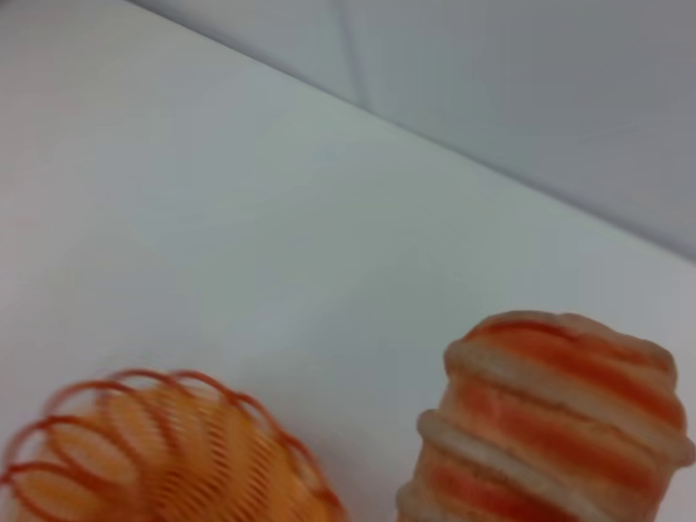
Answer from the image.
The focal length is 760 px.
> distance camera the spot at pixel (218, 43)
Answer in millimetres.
578 millimetres
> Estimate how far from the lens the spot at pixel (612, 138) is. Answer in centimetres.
35.5 centimetres
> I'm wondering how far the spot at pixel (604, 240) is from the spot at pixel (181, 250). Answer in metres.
0.238 metres
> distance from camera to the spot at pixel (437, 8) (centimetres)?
37.4 centimetres
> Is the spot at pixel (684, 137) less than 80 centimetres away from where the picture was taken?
yes
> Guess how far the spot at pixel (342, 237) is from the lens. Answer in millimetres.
434 millimetres
